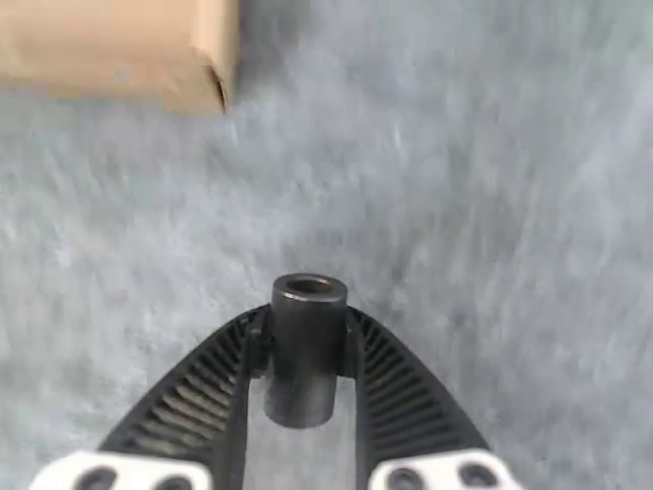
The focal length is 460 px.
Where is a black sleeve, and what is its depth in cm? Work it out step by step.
Position in the image: (305, 353)
Endpoints: (307, 427), (311, 274)
Apparent size = √((311 − 307)² + (427 − 274)²) = 153 px
Actual size ≈ 3.9 cm
Depth = focal length × actual size / apparent size = 460 × 3.9 / 153 = 11.7 cm
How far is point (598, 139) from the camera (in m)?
0.14
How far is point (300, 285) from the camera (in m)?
0.12
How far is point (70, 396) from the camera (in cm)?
13.7
